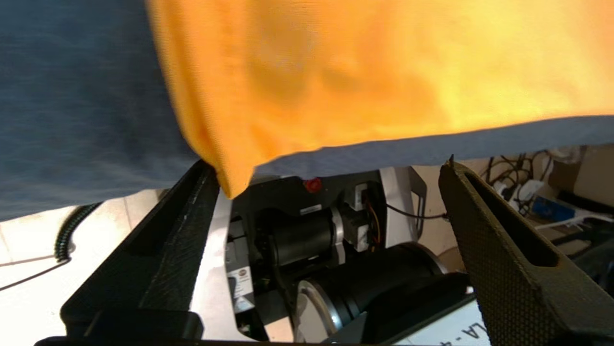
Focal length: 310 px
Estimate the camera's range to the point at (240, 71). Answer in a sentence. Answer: The point at (240, 71) sits 10.0 centimeters from the camera.
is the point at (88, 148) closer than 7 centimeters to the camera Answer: no
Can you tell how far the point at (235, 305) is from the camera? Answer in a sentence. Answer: Looking through the camera, the point at (235, 305) is about 58.3 centimeters away.
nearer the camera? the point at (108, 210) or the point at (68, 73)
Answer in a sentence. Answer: Of the point at (108, 210) and the point at (68, 73), the shallower in depth is the point at (68, 73).
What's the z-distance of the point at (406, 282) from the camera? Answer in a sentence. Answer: Relative to the camera, the point at (406, 282) sits at a depth of 36.9 centimeters.
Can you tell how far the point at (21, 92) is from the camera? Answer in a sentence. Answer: Measured from the camera, the point at (21, 92) is 8.3 centimeters away.
